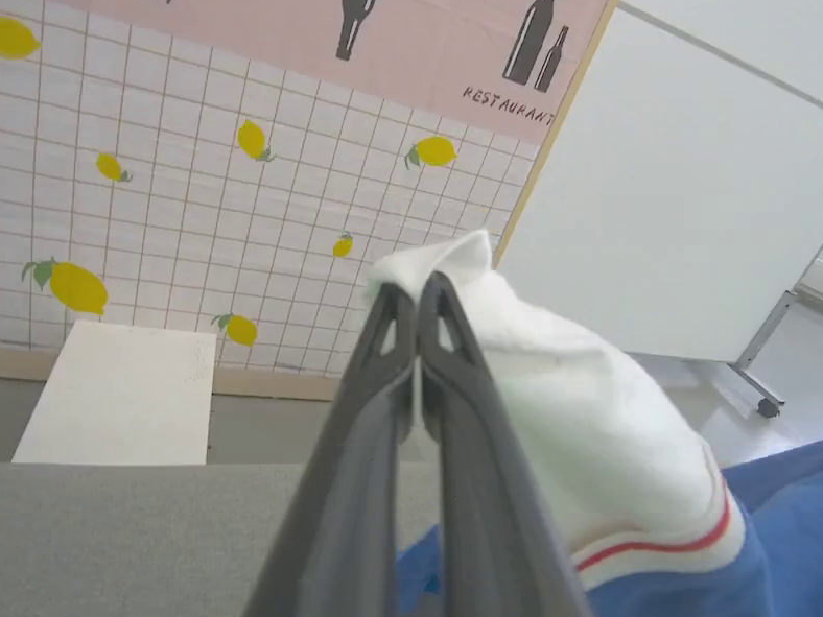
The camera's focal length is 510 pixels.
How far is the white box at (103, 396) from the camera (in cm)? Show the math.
True size ≈ 22.6 cm
Edges: (43, 390), (211, 407)
Size in pixels = √((211 − 43)² + (407 − 390)²) = 169 px
Distance from the camera = focal length × true size ÷ size in pixels = 510 × 22.6 ÷ 169 = 68.2 cm
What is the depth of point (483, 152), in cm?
85.9
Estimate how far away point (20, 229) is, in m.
0.72
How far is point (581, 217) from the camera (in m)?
1.23
